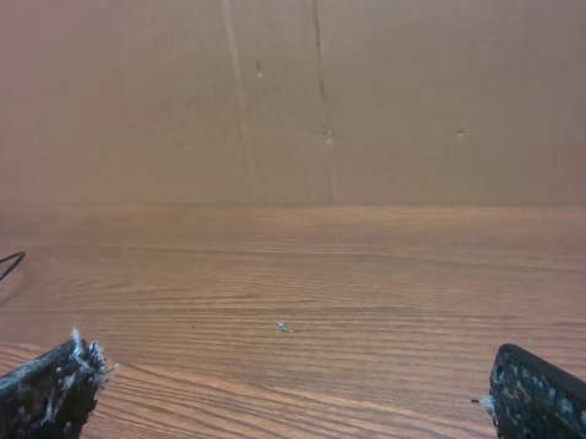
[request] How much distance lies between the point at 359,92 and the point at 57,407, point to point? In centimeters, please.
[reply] 56 cm.
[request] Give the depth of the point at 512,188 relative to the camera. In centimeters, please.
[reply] 56 cm.
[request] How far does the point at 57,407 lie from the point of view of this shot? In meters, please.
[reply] 0.08 m.
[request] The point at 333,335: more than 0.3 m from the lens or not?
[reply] Yes.
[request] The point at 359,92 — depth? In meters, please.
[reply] 0.57 m.
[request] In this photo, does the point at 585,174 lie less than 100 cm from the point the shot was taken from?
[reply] Yes.
